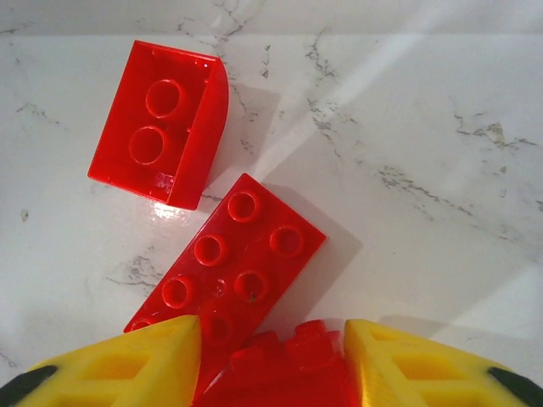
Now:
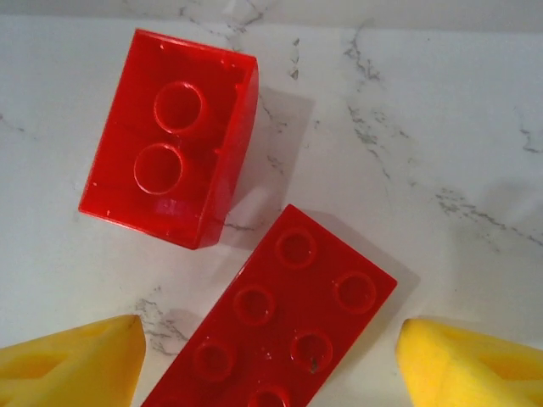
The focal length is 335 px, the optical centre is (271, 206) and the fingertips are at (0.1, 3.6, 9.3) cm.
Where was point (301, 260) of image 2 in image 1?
[246, 215]
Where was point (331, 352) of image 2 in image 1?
[266, 288]
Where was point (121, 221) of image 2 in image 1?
[118, 184]
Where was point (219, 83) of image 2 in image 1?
[194, 79]
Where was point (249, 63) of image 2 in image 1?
[214, 62]
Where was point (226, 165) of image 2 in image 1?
[197, 142]
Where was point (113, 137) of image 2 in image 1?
[115, 122]
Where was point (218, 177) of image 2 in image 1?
[188, 150]
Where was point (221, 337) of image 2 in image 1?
[183, 274]
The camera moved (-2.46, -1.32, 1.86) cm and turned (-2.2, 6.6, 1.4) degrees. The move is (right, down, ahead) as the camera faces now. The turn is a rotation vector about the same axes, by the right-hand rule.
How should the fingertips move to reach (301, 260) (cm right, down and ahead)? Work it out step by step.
Match in image 1: (246, 215)
Lens distortion: small
Without the rotation = (246, 215) rotated by (2.2, -6.6, -1.4) degrees = (207, 203)
Shift in x = 207 - 301 = -94 px
Pixels from centre = 207 - 271 = -64 px
Depth = (focal length · move right - pixels from centre · move ahead) / shift = (335 · (-2.46) - (-64) · 1.86) / (-94) = (-824.1 - (-119.04)) / (-94) = -705.06 / (-94) = 7.5 cm
Right of the camera = (x - centre x) · depth / focal length = (301 - 271) · 7.5 / 335 = 0.7 cm
Down from the camera = (y - centre y) · depth / focal length = (260 - 206) · 7.5 / 335 = 1.2 cm
Offset = (right, down, depth) - fingertips = (0.7, 1.2, 7.5) - (0.1, 3.6, 9.3) = (0.6, -2.4, -1.8) cm
Would the fingertips close on that exact spot? no
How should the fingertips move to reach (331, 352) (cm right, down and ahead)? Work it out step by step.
Match in image 1: (266, 288)
Lens distortion: small
Without the rotation = (266, 288) rotated by (2.2, -6.6, -1.4) degrees = (229, 276)
Shift in x = 229 - 331 = -102 px
Pixels from centre = 229 - 271 = -42 px
Depth = (focal length · move right - pixels from centre · move ahead) / shift = (335 · (-2.46) - (-42) · 1.86) / (-102) = (-824.1 - (-78.12)) / (-102) = -745.98 / (-102) = 7.3 cm
Right of the camera = (x - centre x) · depth / focal length = (331 - 271) · 7.3 / 335 = 1.3 cm
Down from the camera = (y - centre y) · depth / focal length = (352 - 206) · 7.3 / 335 = 3.2 cm
Offset = (right, down, depth) - fingertips = (1.3, 3.2, 7.3) - (0.1, 3.6, 9.3) = (1.2, -0.4, -2.0) cm
Would the fingertips close on that exact spot? maybe
